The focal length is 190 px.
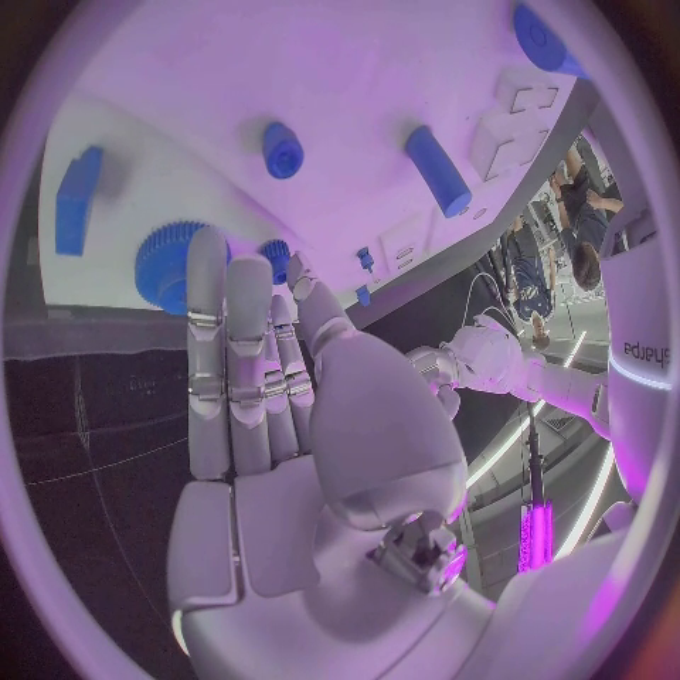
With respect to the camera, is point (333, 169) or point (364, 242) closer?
point (333, 169)

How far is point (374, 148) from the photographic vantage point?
74 mm

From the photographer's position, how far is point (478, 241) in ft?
1.08

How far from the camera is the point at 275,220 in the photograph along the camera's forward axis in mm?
109

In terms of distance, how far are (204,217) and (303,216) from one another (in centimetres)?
5.6

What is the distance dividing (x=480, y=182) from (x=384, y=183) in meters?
0.13

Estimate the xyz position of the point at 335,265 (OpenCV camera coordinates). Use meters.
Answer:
(0.001, -0.064, 0.200)

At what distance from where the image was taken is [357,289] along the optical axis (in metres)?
0.30

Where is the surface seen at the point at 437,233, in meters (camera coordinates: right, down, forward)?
(0.127, -0.106, 0.203)

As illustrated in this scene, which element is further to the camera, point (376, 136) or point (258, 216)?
point (258, 216)

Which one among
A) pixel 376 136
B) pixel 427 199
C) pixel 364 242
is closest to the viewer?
pixel 376 136

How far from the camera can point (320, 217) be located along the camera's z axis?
0.11 m

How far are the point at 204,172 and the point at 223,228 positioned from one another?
0.03 m

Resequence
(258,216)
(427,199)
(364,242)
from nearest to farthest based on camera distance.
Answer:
(258,216) → (427,199) → (364,242)

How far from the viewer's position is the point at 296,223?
0.341 ft

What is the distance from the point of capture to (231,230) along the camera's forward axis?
3.85 inches

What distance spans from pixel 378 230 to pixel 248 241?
118 mm

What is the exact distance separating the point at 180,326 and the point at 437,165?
23.5 centimetres

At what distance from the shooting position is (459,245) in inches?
12.20

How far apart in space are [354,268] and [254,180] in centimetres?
17.1

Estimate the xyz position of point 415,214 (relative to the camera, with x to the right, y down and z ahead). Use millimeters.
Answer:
(81, -99, 164)

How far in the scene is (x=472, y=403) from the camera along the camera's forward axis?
110.4 centimetres
